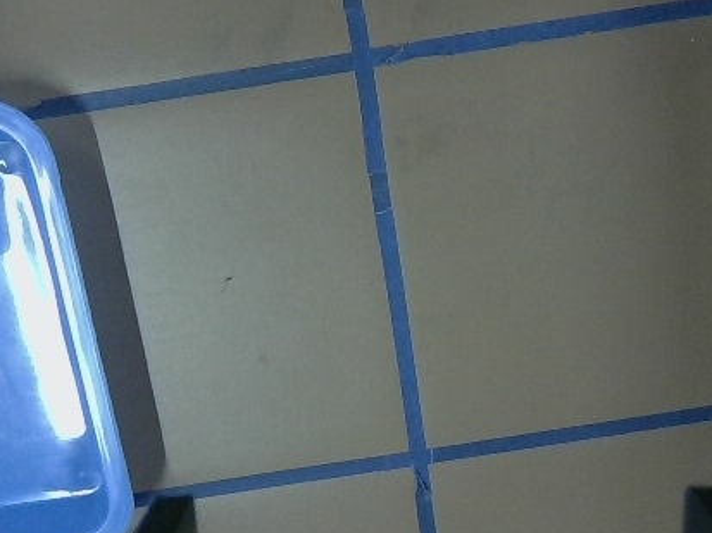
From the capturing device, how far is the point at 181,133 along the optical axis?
440 mm

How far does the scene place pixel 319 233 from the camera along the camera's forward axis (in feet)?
1.500

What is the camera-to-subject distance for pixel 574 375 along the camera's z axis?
1.590 ft

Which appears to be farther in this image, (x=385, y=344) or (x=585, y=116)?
(x=385, y=344)

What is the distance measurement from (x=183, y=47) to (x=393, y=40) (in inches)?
4.44

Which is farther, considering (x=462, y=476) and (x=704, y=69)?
(x=462, y=476)

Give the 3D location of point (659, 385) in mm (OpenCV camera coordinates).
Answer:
(184, 72, 487)

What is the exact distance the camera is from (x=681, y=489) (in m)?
0.508

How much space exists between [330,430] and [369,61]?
0.725 feet

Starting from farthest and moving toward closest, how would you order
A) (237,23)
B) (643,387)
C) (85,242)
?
(643,387) > (85,242) > (237,23)

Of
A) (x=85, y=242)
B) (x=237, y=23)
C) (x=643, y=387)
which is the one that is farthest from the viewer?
(x=643, y=387)

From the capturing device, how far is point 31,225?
45.2 cm

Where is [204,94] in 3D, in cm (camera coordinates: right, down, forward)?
(-8.2, -9.4, 43.4)

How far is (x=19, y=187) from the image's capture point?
44.5cm

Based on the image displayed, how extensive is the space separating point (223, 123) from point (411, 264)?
0.435 feet

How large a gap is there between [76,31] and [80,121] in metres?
0.048

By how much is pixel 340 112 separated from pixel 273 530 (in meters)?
0.263

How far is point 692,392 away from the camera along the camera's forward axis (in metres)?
0.489

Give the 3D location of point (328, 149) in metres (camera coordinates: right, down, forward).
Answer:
(-0.015, -0.065, 0.443)

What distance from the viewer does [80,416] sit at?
485mm

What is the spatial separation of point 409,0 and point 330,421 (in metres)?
0.250

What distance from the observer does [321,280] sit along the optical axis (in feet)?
1.526

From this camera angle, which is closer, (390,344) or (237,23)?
(237,23)
